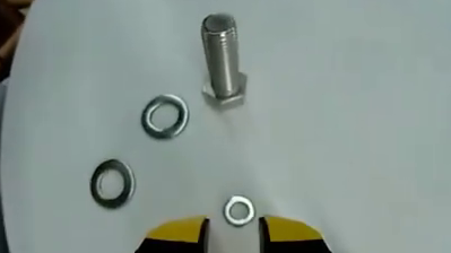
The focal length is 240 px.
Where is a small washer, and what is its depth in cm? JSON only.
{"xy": [240, 210], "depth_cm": 13.6}
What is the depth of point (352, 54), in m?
0.187
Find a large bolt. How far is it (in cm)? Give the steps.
Position in the image: (222, 60)
Edge pixels: (206, 58), (238, 57)
Size in the image = √((238 - 206)² + (58 - 57)²) = 32 px
Actual size ≈ 1.9 cm
Depth = focal length × actual size / size in the image = 240 × 1.9 / 32 = 14.2 cm
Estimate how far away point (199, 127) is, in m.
0.165
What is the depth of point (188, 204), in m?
0.139
